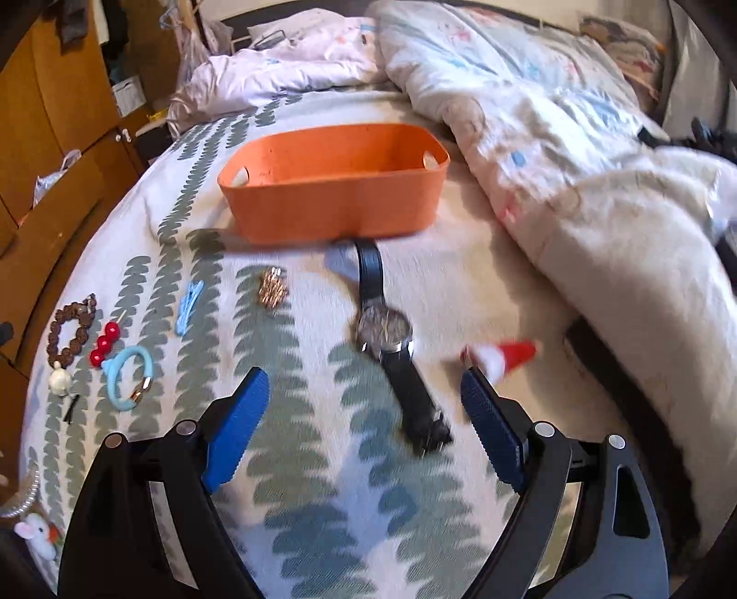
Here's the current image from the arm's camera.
> From the camera, how far is the surface at [389, 291]?
roughly 21.5 cm
> Figure out whether the surface at [428, 148] or the surface at [285, 388] is nearer the camera.
the surface at [285, 388]
> Of the two, the surface at [507, 516] and the surface at [476, 205], which one is farther back?
the surface at [476, 205]
> What is the depth value of the surface at [278, 195]?
roughly 19.6 cm
